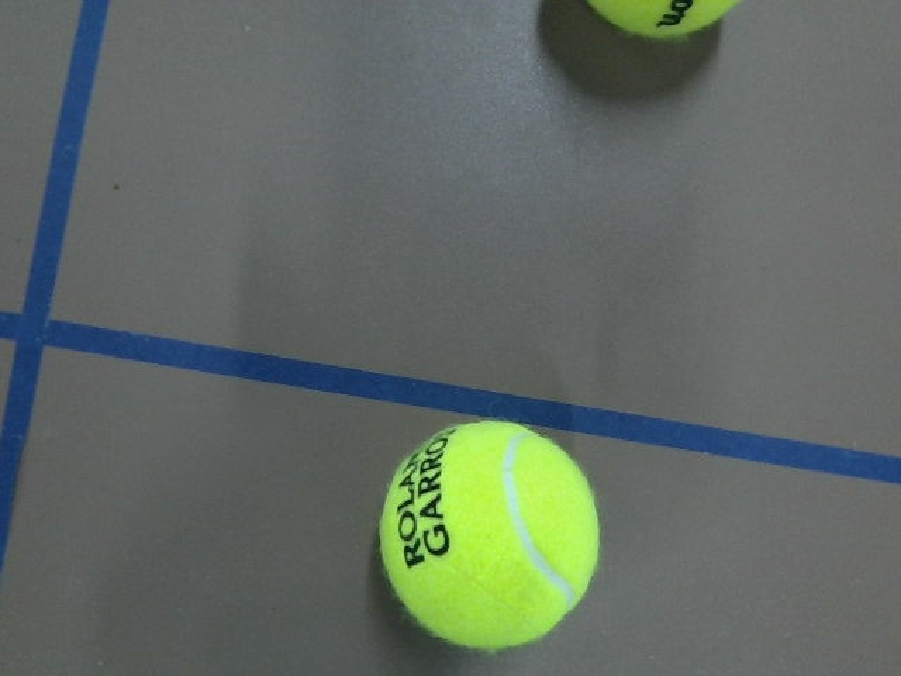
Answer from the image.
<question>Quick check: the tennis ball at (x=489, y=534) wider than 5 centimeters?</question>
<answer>Yep.</answer>
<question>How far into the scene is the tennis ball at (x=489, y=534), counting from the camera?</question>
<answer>Roughly 17.8 centimeters.</answer>
